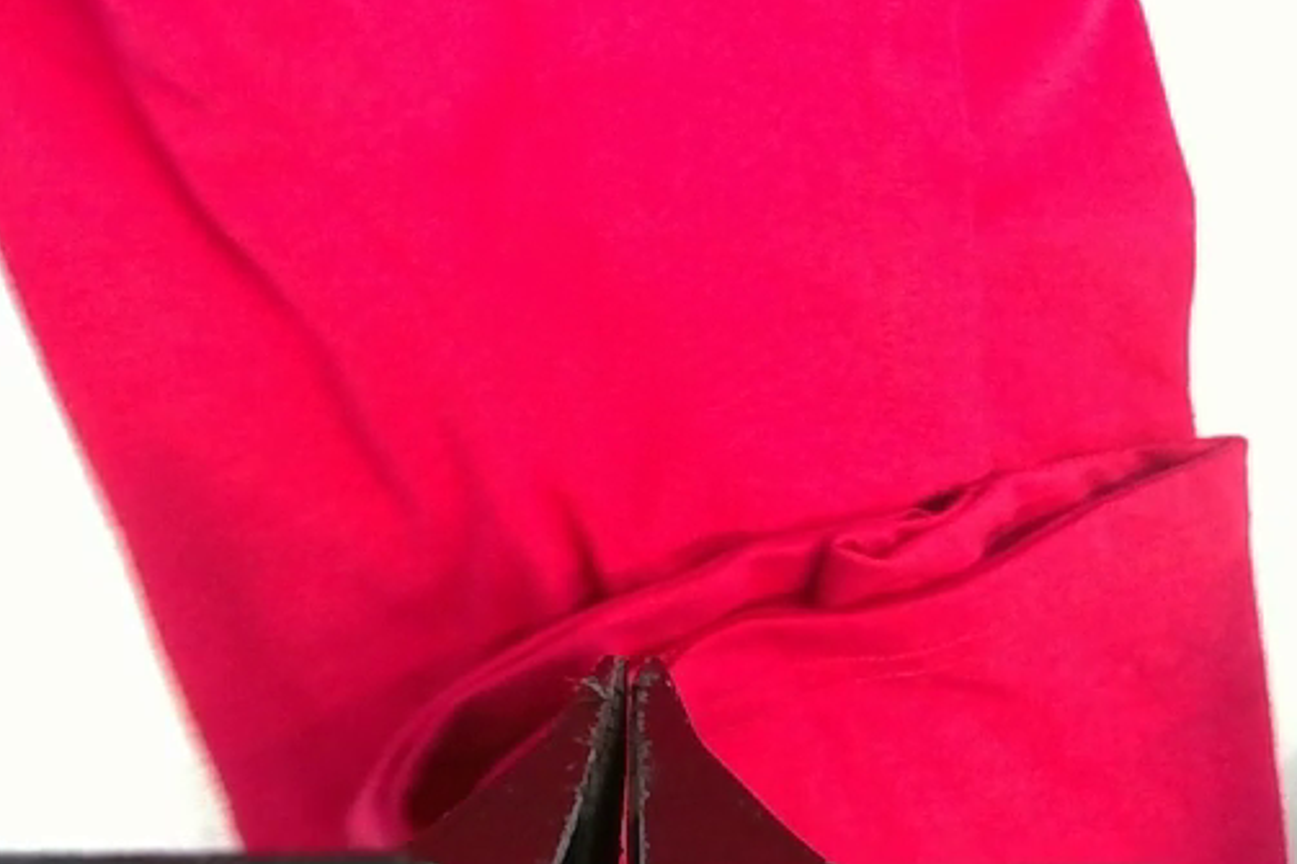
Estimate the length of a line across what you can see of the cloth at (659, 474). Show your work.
Actual span: about 22.5 cm
Edge pixels: (96, 474), (1241, 474)
Span in the image = 1241 - 96 = 1145 px
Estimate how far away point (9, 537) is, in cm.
15.2
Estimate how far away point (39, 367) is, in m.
0.152
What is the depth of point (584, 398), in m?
0.176
